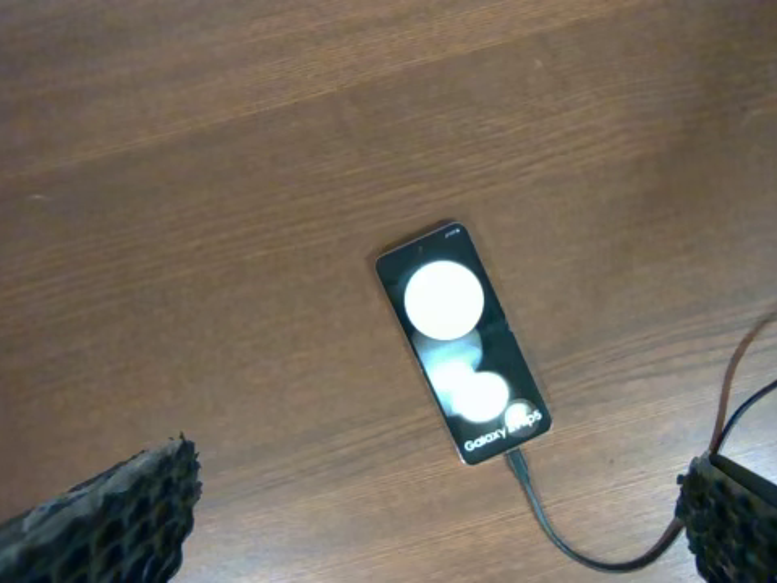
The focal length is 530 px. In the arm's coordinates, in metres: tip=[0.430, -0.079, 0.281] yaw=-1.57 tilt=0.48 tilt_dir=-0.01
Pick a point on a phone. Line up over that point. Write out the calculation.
Phone: at (463, 342)
Spot straight below the gripper: (448, 350)
Offset right in the picture ≈ 0.011 m
Offset up in the picture ≈ 0.005 m
Picture right, in the arm's axes = (cos(yaw), sin(yaw)) = (cos(-1.57), sin(-1.57)) = (0.001, -1.000)
Picture up, in the arm's axes = (-sin(yaw), cos(yaw)) = (1.000, 0.001)
Move = offset right · picture right + offset up · picture up = 0.011 · (0.001, -1.000) + 0.005 · (1.000, 0.001) = (0.005, -0.011) m
Target = tip + move = (0.430, -0.079) + (0.005, -0.011) = (0.435, -0.090) m
Length of the move = √(0.005² + (-0.011)²) = 0.012 m
Lined up to begin with (within 0.02 m)? 0.012 < 0.02, so yes
